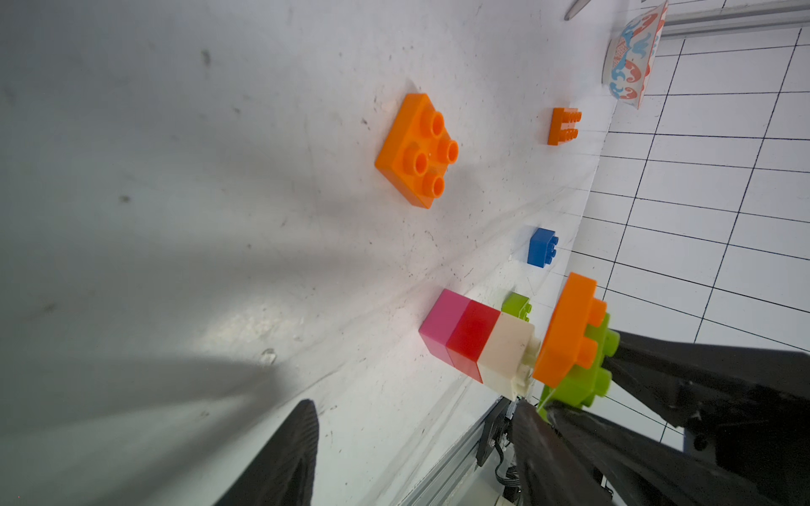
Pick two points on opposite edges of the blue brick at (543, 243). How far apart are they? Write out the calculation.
True size ~ 4.2 cm
Edge pixels: (538, 266), (547, 229)
Size in pixels = sqrt((547 - 538)**2 + (266 - 229)**2) = 38 px
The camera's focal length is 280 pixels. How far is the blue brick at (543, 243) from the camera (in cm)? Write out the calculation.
Distance from the camera = focal length * true size / size in pixels = 280 * 4.2 / 38 = 30.9 cm
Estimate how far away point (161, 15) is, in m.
0.054
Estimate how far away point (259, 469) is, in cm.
6.7
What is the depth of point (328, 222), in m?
0.097
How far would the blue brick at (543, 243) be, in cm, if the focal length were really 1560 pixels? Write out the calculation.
Distance from the camera = focal length * true size / size in pixels = 1560 * 4.2 / 38 = 172.4 cm
